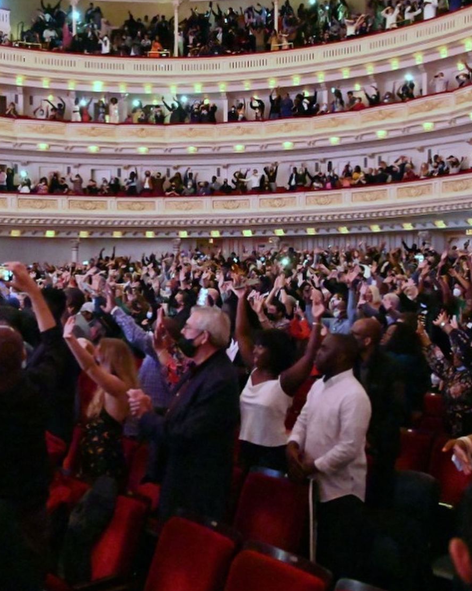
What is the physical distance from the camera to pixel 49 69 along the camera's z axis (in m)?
23.2

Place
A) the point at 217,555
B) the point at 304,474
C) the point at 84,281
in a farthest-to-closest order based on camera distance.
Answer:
the point at 84,281, the point at 304,474, the point at 217,555

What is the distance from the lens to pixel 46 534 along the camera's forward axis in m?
2.85

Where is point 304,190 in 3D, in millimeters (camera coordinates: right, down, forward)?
(2085, -3196, 21467)

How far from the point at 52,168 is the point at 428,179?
12.6 meters

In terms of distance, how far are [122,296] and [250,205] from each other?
44.0ft

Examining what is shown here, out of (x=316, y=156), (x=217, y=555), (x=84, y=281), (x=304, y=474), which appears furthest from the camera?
(x=316, y=156)

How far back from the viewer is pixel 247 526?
10.7 ft

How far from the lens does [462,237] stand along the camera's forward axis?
19.2m

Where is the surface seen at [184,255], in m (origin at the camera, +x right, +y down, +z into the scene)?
(-1.57, -1.21, 21.36)

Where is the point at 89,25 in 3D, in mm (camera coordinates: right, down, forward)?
(-5191, -9557, 24937)

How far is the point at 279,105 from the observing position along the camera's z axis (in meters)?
22.9

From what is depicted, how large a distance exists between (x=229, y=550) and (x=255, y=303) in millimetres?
3849

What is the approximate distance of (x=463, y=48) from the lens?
1899 centimetres

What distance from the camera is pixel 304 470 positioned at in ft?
10.0

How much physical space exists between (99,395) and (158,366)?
1.30m

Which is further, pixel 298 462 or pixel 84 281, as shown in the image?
pixel 84 281

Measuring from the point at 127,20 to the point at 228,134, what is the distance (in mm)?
6692

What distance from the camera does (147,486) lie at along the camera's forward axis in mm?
3772

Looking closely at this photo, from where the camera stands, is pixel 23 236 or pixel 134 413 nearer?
pixel 134 413

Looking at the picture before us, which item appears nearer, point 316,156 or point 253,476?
point 253,476

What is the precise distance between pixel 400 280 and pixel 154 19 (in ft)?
65.8

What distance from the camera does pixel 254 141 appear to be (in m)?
22.9
